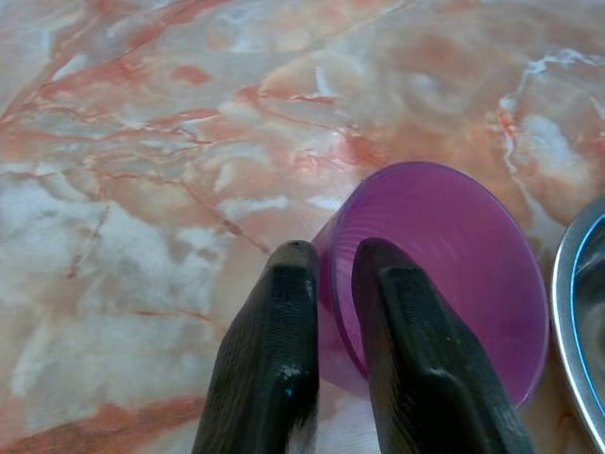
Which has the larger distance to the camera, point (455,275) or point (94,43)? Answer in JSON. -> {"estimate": "point (94,43)"}
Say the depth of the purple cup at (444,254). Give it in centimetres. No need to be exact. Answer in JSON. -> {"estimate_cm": 15}
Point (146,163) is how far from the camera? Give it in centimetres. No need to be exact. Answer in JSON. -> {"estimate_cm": 22}
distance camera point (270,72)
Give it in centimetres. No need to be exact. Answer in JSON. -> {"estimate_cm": 27}
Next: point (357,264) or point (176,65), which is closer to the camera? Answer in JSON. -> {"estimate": "point (357,264)"}
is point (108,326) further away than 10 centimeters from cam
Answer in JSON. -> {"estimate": true}
